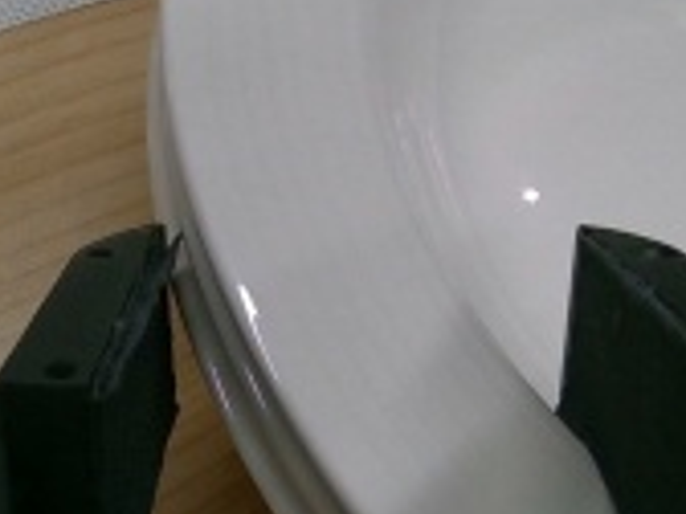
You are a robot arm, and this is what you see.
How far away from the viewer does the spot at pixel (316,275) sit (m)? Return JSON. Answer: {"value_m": 0.088}
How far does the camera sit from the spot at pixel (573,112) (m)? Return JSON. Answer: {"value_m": 0.161}
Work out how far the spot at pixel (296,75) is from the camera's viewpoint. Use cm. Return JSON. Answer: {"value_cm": 9.9}
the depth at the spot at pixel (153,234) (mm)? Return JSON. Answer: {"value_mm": 93}
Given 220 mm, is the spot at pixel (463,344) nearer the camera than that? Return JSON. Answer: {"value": true}
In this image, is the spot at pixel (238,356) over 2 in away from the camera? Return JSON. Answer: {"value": true}
